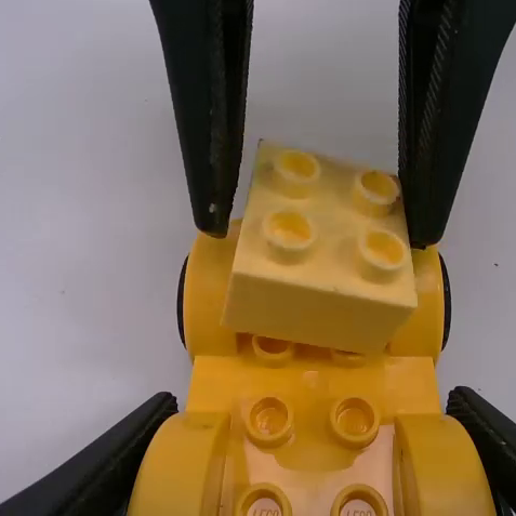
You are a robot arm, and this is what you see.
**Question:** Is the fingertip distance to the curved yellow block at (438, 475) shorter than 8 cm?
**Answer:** yes

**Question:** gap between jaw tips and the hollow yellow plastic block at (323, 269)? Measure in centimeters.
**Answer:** 3.9 cm

